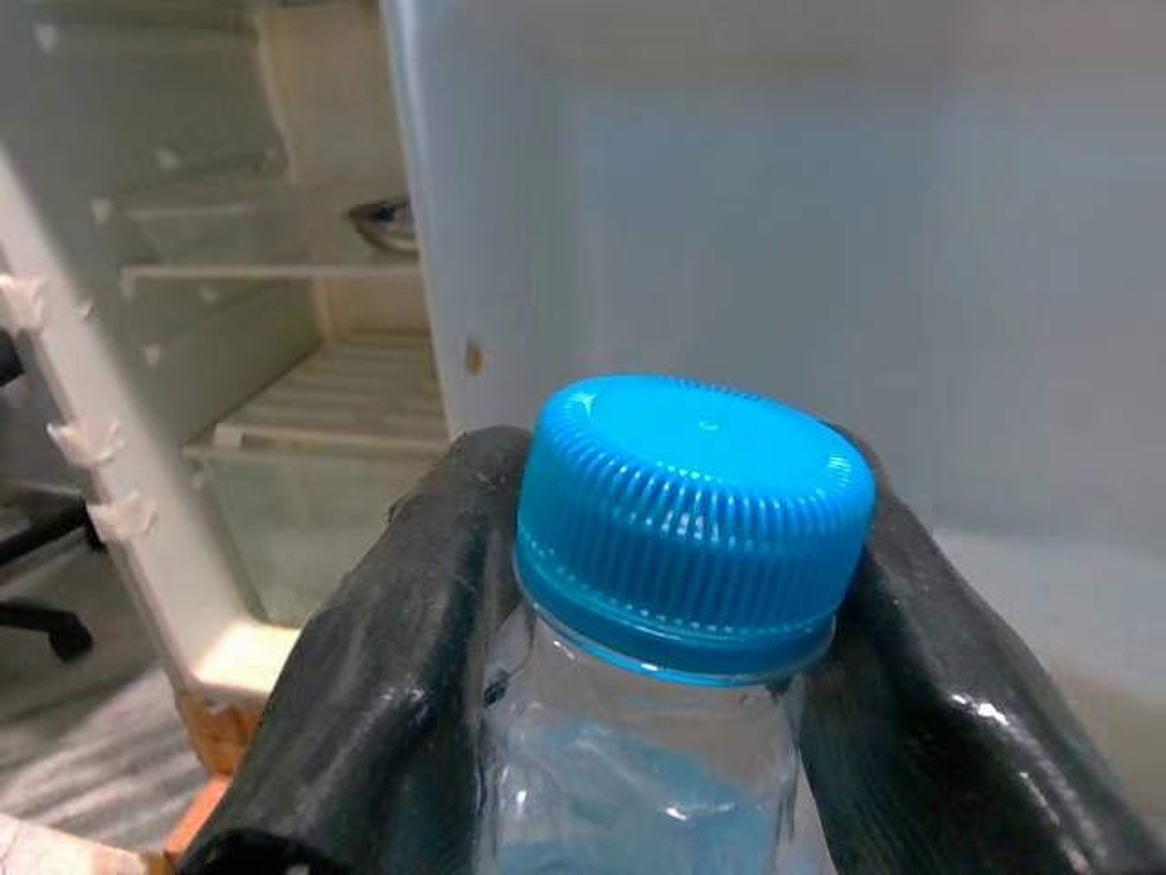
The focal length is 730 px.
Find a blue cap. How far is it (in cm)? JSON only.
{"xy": [695, 514], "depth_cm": 5.9}
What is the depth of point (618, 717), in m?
0.069
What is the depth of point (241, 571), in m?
0.779
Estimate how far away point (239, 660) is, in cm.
76.9
